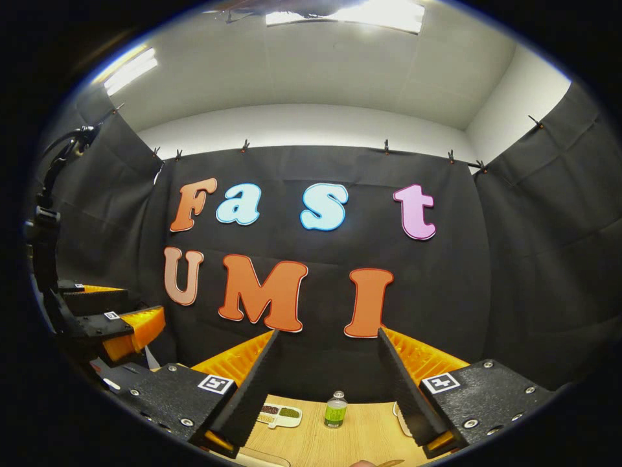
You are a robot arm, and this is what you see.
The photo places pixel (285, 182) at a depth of 38.3 inches.
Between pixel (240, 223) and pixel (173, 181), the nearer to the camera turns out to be pixel (240, 223).
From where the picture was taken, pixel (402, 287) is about 28.2 inches away.
